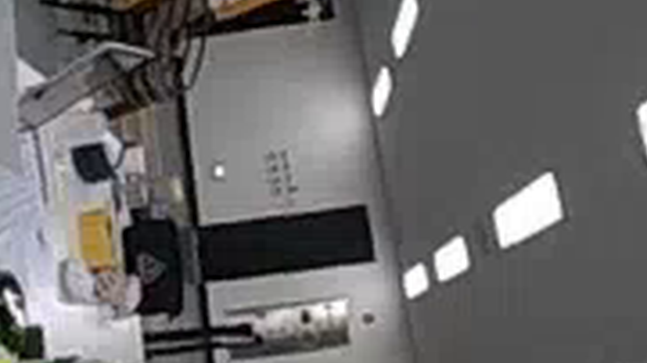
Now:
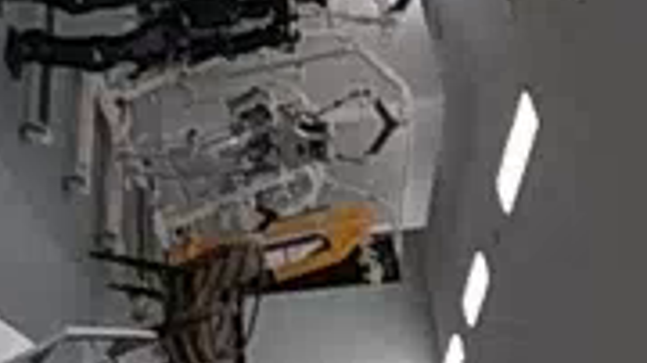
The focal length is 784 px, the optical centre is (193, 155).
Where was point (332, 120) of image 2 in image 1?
out of view
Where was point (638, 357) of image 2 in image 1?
[546, 76]
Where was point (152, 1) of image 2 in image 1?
out of view
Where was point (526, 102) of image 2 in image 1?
out of view
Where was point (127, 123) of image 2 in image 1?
out of view
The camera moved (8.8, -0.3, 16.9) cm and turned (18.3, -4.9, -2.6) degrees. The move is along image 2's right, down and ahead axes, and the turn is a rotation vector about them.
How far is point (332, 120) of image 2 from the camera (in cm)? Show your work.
In image 1: out of view, so can't triangulate
Estimated depth ≈ 404.4 cm
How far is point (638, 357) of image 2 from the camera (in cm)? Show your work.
In image 1: (546, 76)
Lens distortion: small
Without the rotation = (546, 76) rotated by (-18.3, 4.9, 2.6) degrees = (637, 351)
Shift in y = 351 - 357 = -6 px, too small to triangulate
Estimated depth ≈ 369.7 cm
